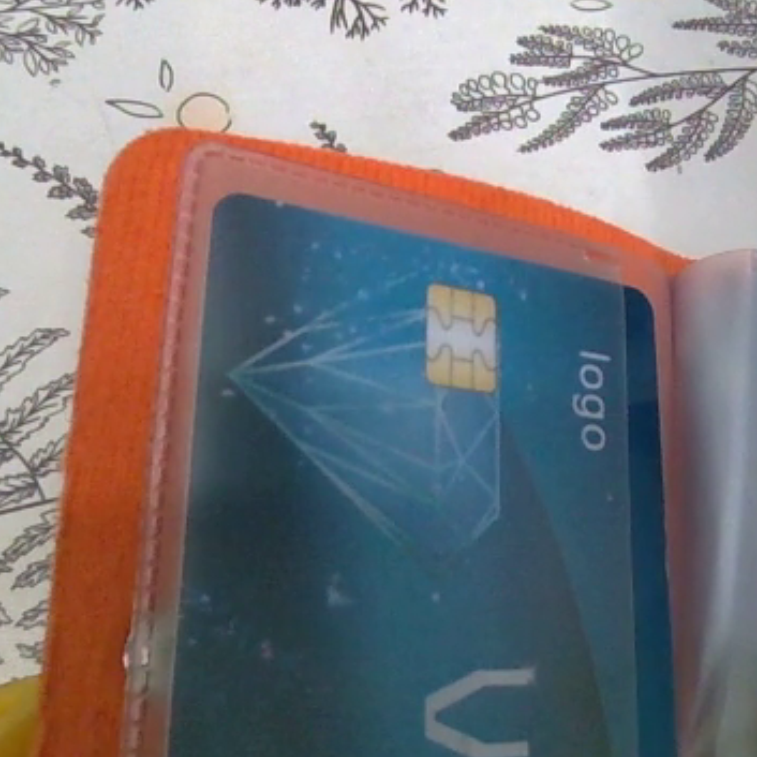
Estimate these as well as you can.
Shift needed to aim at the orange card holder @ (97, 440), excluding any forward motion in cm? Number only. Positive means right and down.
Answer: (-3.0, -3.7)
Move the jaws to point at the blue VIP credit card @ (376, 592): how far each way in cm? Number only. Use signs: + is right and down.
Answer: (-0.6, -2.3)
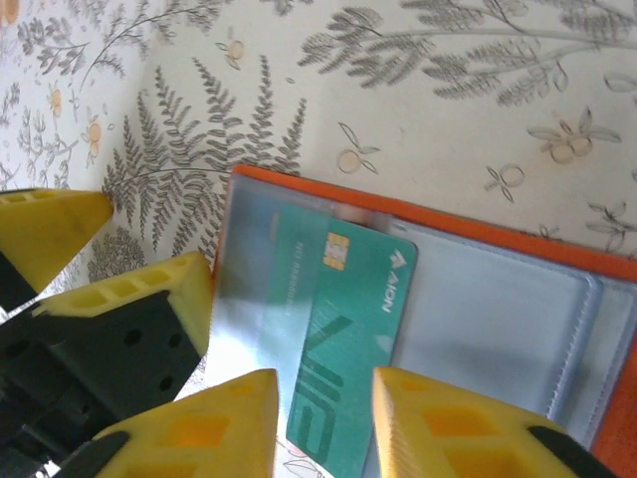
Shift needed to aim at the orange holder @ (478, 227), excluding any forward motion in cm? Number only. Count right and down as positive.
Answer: (+4.3, -2.8)
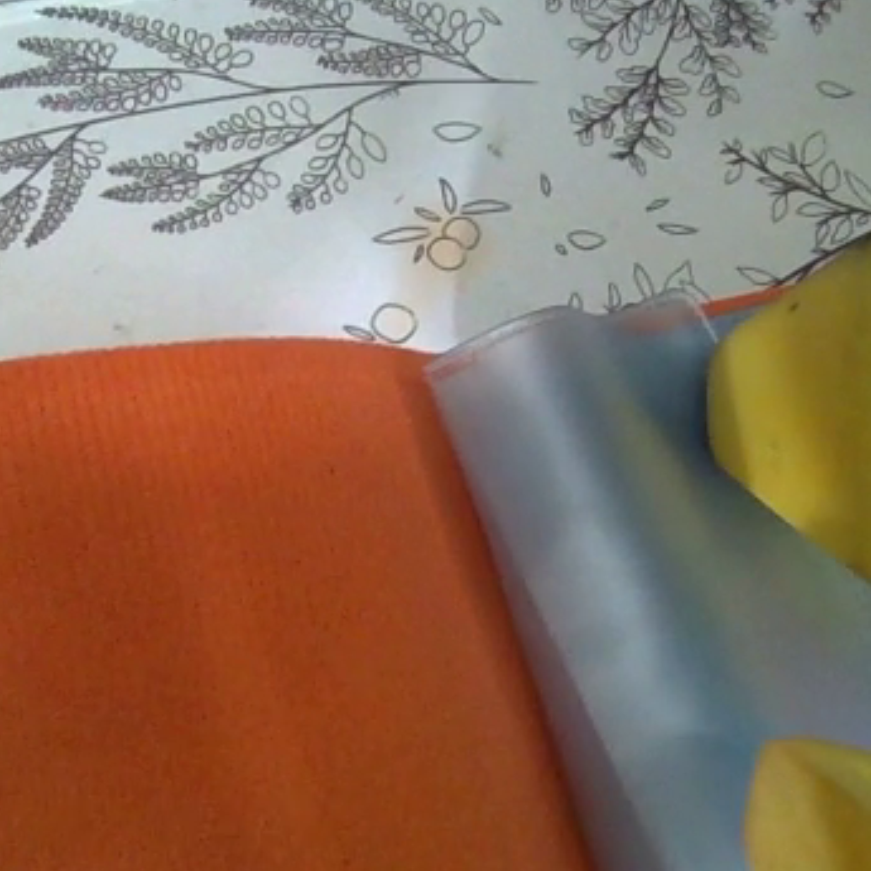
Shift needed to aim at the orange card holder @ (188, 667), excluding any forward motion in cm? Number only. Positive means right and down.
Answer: (-1.5, -0.6)
